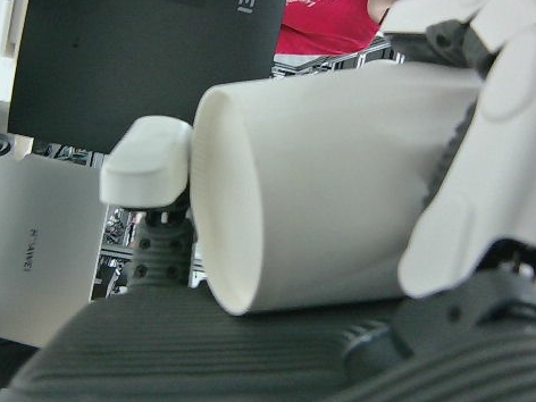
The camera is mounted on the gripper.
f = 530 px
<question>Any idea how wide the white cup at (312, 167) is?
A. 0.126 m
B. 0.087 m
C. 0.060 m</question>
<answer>C</answer>
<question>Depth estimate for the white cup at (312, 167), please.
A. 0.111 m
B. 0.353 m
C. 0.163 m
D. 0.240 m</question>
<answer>A</answer>
